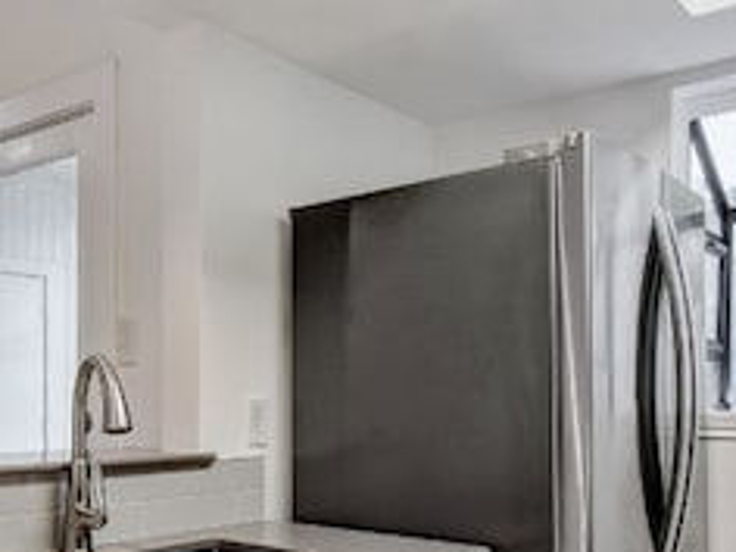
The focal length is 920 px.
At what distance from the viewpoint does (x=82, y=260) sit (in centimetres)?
250

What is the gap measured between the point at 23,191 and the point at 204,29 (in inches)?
36.7

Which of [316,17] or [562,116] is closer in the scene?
[316,17]

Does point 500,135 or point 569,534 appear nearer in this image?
point 569,534

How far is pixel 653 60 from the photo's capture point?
257 centimetres

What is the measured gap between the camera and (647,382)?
6.88ft

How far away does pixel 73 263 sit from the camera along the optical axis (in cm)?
257

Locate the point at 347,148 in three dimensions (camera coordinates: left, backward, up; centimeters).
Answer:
(7, -268, 36)

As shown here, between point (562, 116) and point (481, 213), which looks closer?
point (481, 213)

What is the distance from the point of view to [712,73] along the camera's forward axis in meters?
2.61

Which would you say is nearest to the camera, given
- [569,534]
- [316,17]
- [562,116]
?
[569,534]

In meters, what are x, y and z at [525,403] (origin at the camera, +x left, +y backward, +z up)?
(-0.32, -1.95, -0.27)

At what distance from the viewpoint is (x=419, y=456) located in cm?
211

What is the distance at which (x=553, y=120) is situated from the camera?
9.33ft

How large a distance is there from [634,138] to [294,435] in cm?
127

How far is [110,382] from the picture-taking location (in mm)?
1687

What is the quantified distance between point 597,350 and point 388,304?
507mm

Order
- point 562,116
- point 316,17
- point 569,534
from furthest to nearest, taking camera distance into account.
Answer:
point 562,116
point 316,17
point 569,534

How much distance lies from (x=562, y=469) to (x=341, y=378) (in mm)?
619

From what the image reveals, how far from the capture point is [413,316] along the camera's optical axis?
215cm

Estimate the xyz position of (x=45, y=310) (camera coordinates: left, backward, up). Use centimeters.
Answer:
(99, -271, -11)

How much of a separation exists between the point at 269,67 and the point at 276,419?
922 millimetres

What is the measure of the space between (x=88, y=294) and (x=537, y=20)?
4.45 feet
